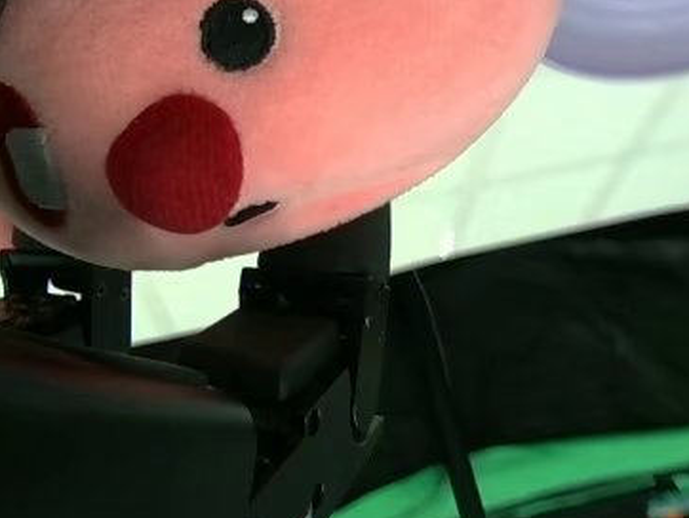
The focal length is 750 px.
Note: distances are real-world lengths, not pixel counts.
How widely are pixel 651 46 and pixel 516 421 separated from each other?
546 millimetres

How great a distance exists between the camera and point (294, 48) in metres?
0.084

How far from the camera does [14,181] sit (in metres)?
0.087

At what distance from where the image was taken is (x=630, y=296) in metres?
0.820

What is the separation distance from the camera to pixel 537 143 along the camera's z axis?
369 mm

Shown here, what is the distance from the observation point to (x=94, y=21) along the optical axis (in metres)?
0.078

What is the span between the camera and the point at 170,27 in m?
0.080

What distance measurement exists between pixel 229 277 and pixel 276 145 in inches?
13.28

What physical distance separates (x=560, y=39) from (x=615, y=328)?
0.609m

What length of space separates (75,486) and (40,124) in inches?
1.57

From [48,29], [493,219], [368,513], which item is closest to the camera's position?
[48,29]

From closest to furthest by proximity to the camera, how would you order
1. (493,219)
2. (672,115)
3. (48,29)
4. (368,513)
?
(48,29) < (672,115) < (493,219) < (368,513)

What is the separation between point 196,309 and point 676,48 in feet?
0.946

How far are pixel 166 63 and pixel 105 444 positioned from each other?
0.041 meters

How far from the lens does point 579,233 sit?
32.41 inches

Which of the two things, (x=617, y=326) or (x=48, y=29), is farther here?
(x=617, y=326)

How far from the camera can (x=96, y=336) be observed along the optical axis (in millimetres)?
124

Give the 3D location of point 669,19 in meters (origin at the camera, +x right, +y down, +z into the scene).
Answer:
(0.119, -0.088, 0.282)

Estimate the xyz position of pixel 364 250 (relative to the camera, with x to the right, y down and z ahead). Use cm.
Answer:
(0.3, -0.2, 12.5)

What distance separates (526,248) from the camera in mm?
831

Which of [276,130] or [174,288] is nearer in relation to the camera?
[276,130]

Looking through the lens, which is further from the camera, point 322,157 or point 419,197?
point 419,197

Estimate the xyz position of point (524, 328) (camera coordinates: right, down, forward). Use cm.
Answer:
(18.7, 7.2, 81.4)
